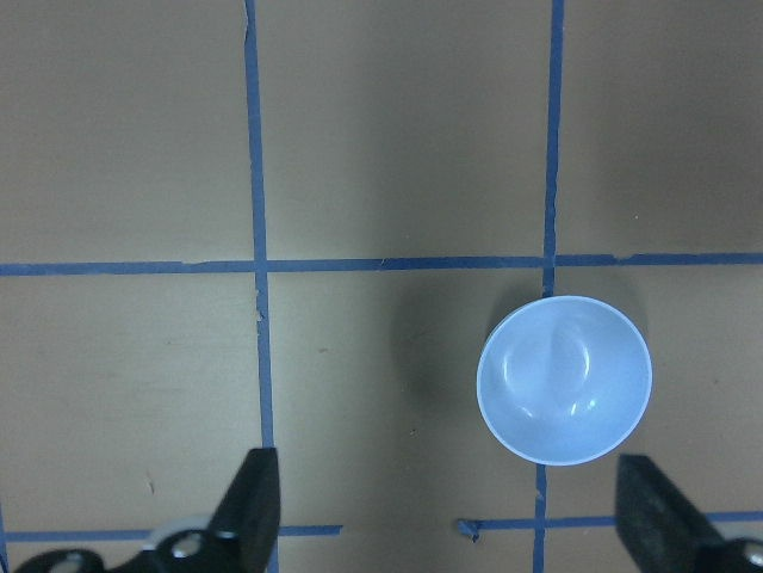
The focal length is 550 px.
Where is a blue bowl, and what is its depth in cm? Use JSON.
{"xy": [565, 364], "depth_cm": 47.3}
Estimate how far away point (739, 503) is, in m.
0.50
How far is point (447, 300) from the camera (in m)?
0.47
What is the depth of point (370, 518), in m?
0.49
